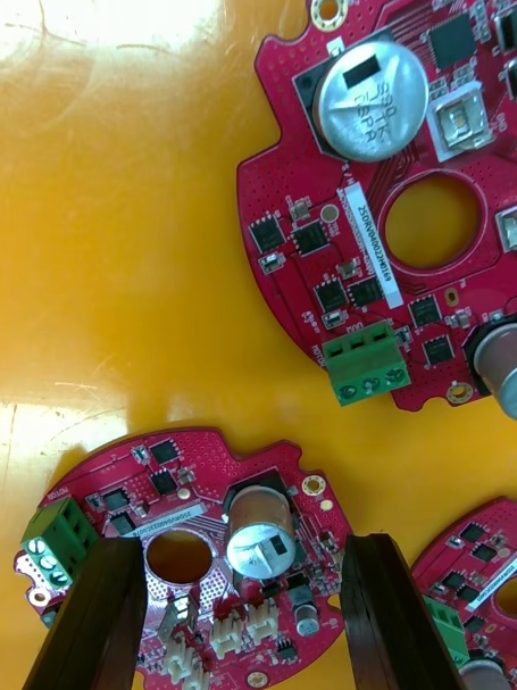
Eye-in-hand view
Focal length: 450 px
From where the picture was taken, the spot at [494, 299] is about 10 cm away.
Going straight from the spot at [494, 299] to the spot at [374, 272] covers 3 cm.
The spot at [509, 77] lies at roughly 8 cm from the camera.
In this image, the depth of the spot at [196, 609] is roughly 13 cm.
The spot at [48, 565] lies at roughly 10 cm from the camera.
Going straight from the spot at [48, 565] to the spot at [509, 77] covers 14 cm.
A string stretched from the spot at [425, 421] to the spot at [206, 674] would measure 10 cm.
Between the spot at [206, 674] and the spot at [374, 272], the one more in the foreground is the spot at [374, 272].
